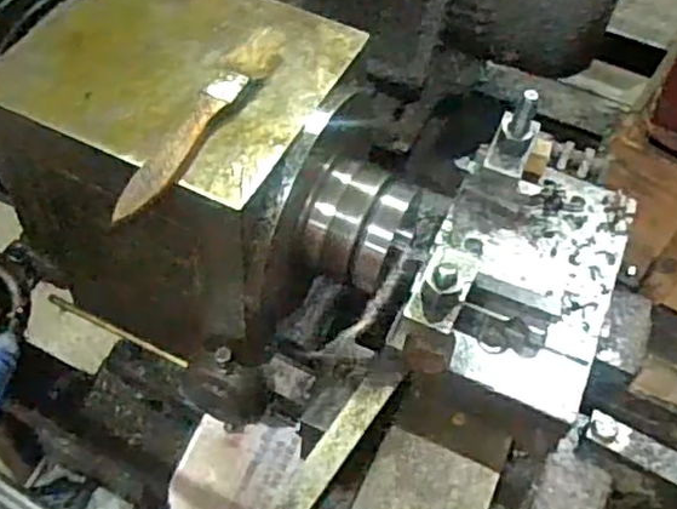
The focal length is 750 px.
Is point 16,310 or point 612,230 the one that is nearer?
point 612,230

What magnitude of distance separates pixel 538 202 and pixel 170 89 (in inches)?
9.93

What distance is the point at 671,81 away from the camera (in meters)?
0.545

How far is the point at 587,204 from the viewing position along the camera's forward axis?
0.508m

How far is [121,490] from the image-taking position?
62.2cm

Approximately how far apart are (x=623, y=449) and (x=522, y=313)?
105mm

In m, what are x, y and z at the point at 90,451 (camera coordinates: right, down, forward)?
(-0.202, 0.160, 0.614)

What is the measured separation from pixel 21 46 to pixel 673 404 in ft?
1.585

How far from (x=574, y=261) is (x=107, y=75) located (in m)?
0.306

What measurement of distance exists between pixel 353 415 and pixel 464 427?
2.88 inches

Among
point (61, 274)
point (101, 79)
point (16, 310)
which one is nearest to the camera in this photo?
point (101, 79)

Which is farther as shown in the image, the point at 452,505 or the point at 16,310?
the point at 16,310

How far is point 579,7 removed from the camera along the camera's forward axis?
24.08 inches

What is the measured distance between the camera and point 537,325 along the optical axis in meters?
0.440

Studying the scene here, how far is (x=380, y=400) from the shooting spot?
0.438 meters

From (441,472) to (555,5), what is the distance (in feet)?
1.300

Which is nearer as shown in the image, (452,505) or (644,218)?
(452,505)

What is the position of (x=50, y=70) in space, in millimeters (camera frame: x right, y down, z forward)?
(-163, -104, 415)

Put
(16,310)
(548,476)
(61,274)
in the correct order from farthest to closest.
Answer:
(16,310) > (61,274) > (548,476)

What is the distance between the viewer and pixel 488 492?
0.430m

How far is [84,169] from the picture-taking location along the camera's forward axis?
0.412 metres

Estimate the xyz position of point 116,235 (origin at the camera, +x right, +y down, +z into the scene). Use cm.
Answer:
(-13.3, -1.1, 44.6)

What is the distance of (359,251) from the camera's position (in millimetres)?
428
